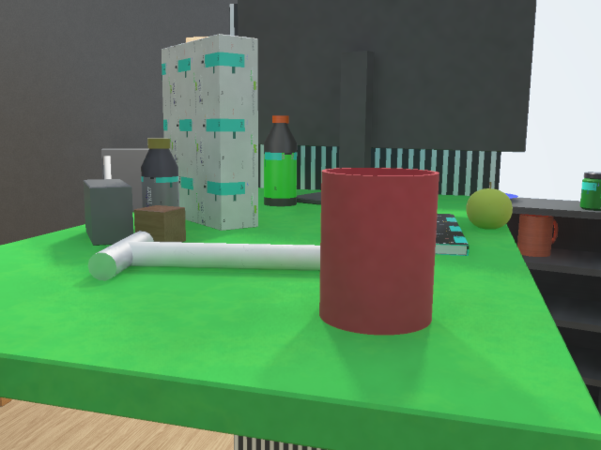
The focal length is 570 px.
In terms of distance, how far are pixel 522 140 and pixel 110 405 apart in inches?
30.88

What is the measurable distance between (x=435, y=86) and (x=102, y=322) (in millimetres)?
755

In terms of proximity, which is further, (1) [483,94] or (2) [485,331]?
(1) [483,94]

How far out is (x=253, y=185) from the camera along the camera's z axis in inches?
31.64

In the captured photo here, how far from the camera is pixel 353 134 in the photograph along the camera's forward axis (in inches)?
41.88

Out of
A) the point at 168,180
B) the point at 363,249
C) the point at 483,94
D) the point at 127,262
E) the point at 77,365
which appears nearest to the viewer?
the point at 77,365

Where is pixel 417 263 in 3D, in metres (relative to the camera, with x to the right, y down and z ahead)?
(0.080, 0.027, 0.390)

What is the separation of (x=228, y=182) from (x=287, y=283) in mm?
296

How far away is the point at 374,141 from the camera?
1070 mm

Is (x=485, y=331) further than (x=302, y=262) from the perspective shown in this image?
No

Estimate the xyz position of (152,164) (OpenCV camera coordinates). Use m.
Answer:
(-0.196, -0.080, 0.754)

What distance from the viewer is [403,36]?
1010mm

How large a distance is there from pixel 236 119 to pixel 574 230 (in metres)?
1.259

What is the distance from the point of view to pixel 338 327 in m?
0.403

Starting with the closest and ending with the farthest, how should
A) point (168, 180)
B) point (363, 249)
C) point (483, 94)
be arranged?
point (363, 249) < point (168, 180) < point (483, 94)

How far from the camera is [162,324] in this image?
40.8 cm

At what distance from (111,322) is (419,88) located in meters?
0.755

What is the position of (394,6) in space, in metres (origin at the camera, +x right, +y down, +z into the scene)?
(0.167, -0.389, 1.012)

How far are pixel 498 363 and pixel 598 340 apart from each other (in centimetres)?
154.4

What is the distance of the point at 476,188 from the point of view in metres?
1.232

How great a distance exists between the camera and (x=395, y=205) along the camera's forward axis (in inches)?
14.85

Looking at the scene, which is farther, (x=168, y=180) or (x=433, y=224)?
(x=168, y=180)

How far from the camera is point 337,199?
39.1 cm
